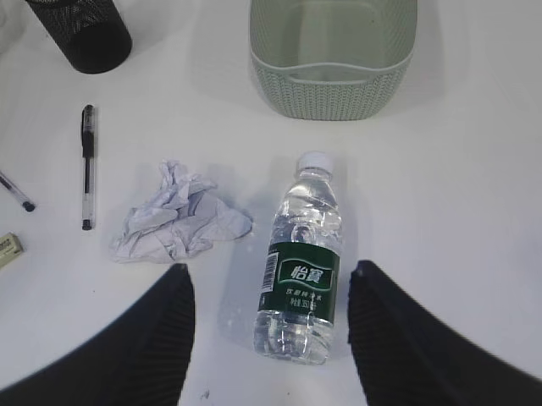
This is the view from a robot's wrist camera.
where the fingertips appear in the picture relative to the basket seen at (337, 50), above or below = below
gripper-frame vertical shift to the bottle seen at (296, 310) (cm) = 13.4 down
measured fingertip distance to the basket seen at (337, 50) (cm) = 41.0
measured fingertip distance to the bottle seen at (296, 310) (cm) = 19.4
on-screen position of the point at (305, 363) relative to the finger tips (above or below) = below
